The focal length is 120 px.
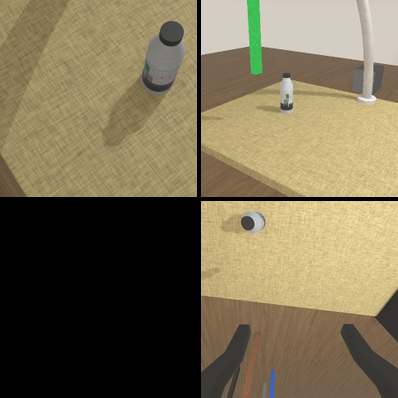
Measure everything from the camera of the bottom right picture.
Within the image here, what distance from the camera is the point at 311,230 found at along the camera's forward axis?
1.498 feet

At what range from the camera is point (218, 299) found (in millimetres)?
1386

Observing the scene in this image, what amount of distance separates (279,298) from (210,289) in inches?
13.28

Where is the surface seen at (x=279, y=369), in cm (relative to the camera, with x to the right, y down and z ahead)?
(-42.8, 149.5, 250.6)

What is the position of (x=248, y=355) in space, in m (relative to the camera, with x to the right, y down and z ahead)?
(-0.943, 1.033, 2.110)

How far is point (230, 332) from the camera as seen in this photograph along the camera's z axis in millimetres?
1728

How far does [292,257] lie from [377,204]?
337 mm

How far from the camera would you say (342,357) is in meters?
2.424

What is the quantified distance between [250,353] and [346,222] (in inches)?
90.49

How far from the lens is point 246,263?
19.33 inches

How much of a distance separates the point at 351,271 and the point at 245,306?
4.364 feet

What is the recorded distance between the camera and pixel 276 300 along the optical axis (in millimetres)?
615

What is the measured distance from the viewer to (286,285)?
57.3cm

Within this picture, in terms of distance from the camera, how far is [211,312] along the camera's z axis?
1.476 meters

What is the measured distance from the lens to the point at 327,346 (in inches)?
85.85

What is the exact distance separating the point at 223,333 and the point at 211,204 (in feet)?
5.949

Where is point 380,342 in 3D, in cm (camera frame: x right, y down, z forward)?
(139.3, 74.4, 224.7)

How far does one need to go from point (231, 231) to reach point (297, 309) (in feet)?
4.190
